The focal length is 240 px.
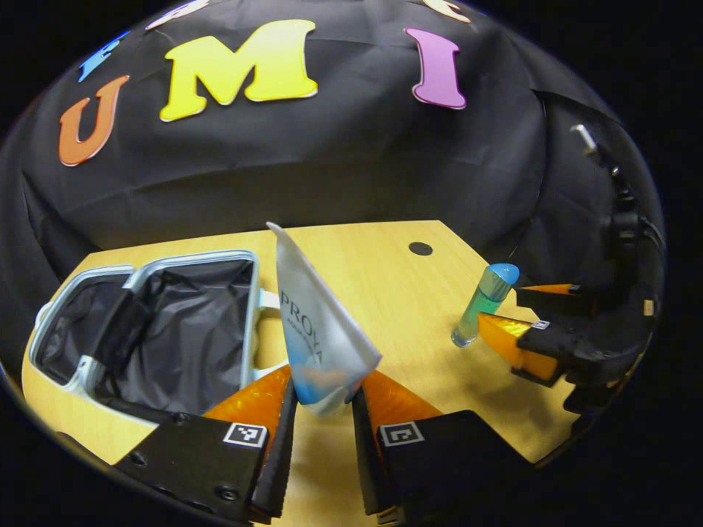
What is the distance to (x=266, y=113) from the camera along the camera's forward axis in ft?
1.168

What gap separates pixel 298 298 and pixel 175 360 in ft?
0.944

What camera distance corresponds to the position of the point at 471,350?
0.291 meters

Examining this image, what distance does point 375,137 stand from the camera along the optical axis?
17.31 inches

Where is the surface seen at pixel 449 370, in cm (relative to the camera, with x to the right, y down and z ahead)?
(13.7, 16.3, 26.5)

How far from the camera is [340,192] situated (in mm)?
513

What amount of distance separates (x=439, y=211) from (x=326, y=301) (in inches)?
23.12

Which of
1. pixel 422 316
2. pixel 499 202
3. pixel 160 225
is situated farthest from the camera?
pixel 499 202

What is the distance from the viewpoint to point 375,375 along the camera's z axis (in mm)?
122

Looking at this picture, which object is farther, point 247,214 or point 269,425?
point 247,214

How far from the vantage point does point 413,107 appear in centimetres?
39.6

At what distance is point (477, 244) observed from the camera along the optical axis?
67.5 cm

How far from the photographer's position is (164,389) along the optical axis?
0.598ft

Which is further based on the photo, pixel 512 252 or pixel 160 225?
pixel 512 252

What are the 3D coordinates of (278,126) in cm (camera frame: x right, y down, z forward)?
(-14.0, -32.1, 38.0)

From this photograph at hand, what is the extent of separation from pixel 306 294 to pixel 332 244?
1.348ft

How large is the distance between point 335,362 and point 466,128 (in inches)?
24.32
